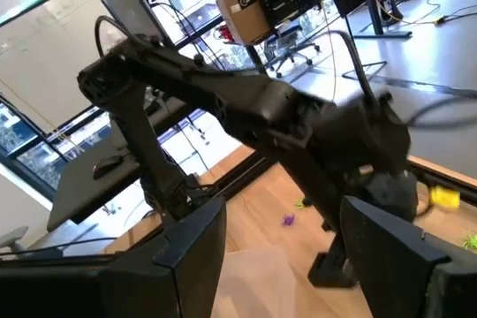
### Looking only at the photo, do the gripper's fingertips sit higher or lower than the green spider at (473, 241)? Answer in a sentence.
In the photo, the gripper's fingertips appear higher than the green spider at (473, 241).

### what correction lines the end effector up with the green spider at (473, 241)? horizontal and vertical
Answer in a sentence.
In its own frame, the gripper should go toward the green spider at (473, 241) by 10.4 in right and 6.8 in down.

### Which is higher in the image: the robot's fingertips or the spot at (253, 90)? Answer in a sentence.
In the image, the spot at (253, 90) appears higher than the robot's fingertips.

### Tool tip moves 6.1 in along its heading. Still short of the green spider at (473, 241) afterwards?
yes

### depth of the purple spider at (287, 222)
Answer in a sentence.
Measured from the camera, the purple spider at (287, 222) is 21.3 in away.

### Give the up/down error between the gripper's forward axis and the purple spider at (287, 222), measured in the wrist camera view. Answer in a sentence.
To line the gripper up with the purple spider at (287, 222) in its own frame, it must move 9.7 in down.

